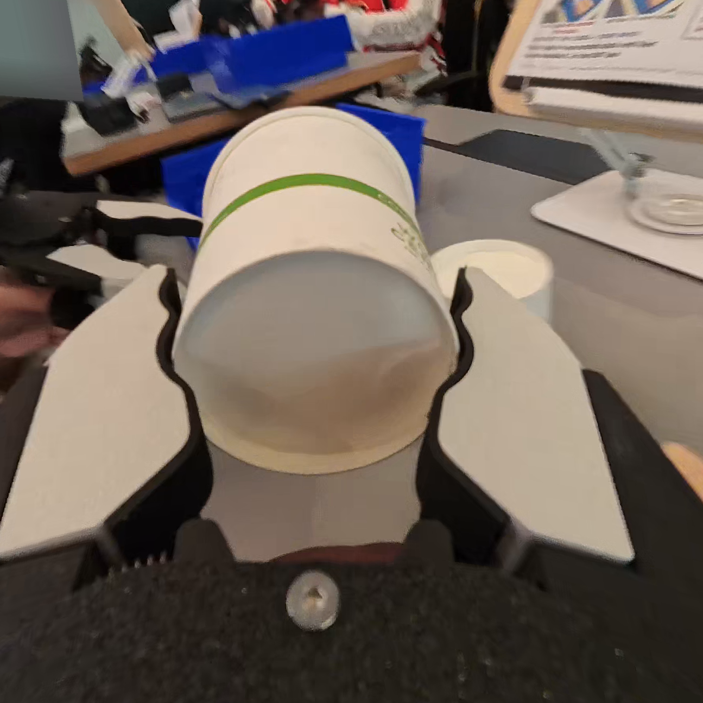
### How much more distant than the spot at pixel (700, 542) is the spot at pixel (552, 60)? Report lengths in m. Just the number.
0.304

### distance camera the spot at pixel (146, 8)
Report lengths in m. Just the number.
2.937

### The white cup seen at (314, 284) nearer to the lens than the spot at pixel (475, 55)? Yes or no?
Yes.

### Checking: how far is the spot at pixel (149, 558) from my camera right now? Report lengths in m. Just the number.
0.071

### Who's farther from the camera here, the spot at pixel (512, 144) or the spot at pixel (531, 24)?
spot at pixel (512, 144)

